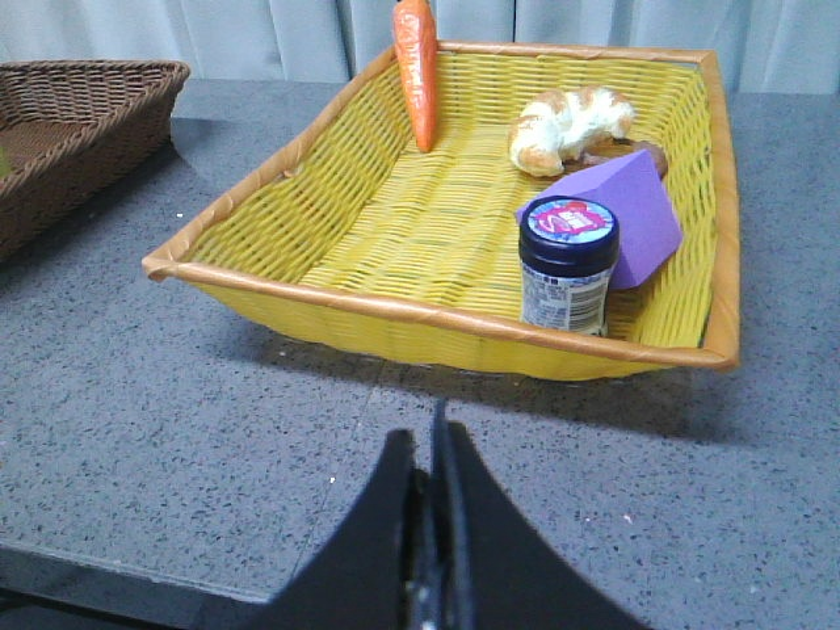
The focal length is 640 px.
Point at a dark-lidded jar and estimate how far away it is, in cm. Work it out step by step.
Pixel: (567, 232)
Endpoints: (520, 256), (612, 271)
Apparent size = √((612 - 520)² + (271 - 256)²) = 93 px
True size ≈ 4.4 cm
Depth = focal length · true size / apparent size = 640 · 4.4 / 93 = 30.3 cm
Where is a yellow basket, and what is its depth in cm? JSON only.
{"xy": [360, 243], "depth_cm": 46.2}
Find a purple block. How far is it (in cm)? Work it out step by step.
Pixel: (625, 184)
Endpoints: (586, 168), (665, 261)
Apparent size = √((665 - 586)² + (261 - 168)²) = 122 px
True size ≈ 6.9 cm
Depth = focal length · true size / apparent size = 640 · 6.9 / 122 = 36.2 cm
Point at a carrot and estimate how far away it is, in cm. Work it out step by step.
Pixel: (415, 32)
Endpoints: (400, 77), (434, 74)
Apparent size = √((434 - 400)² + (77 - 74)²) = 34 px
True size ≈ 3.0 cm
Depth = focal length · true size / apparent size = 640 · 3.0 / 34 = 56.5 cm
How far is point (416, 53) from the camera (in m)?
0.56
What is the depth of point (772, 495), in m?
0.29
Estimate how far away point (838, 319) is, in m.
0.38
